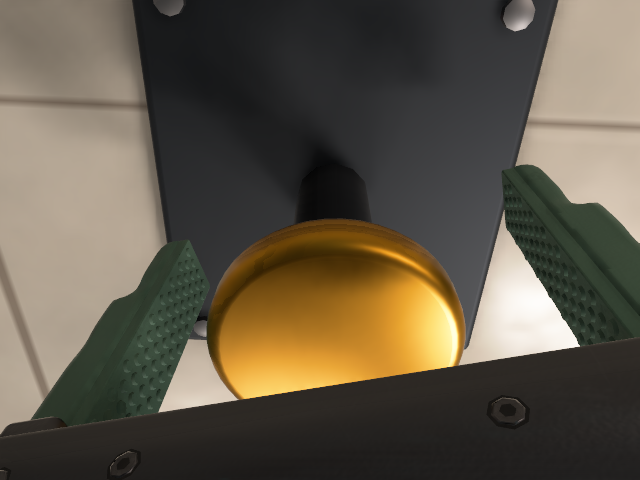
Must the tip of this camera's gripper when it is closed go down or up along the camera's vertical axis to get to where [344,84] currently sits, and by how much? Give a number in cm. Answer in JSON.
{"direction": "up", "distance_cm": 5.2}

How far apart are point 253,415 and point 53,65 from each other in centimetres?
16.3

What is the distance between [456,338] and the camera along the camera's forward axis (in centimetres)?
10.8

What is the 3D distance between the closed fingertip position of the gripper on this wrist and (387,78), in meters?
0.06

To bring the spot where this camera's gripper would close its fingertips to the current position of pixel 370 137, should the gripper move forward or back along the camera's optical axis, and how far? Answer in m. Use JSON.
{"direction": "forward", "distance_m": 0.022}

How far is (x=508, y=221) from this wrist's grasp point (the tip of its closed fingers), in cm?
5.1

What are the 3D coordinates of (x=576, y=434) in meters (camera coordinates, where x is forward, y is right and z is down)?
(0.051, 0.028, 0.021)

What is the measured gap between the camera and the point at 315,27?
15.6cm

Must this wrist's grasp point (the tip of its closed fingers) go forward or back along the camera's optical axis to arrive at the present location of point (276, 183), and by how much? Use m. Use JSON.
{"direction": "forward", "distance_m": 0.032}

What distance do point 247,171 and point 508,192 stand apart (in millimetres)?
96

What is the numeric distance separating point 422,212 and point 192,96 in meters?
0.10

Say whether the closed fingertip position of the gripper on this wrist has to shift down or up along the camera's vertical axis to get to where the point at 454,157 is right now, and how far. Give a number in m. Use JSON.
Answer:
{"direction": "up", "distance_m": 0.029}

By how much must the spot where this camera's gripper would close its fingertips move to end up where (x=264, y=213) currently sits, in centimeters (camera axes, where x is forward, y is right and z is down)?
(3.9, -3.0, -0.8)

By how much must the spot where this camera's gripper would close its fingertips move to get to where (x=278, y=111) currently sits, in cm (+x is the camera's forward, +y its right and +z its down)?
(1.8, -2.3, -4.4)

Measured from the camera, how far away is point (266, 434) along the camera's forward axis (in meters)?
0.06

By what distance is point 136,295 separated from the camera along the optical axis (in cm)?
12.9

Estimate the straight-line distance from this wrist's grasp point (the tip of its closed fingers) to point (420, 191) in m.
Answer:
0.05

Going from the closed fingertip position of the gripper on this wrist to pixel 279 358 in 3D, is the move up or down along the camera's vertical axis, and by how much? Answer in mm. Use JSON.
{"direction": "down", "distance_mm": 30}

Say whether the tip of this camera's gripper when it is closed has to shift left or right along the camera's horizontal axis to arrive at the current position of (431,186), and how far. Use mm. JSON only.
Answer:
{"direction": "right", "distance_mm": 36}

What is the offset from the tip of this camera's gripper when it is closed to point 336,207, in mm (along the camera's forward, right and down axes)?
(-6, -2, -8)
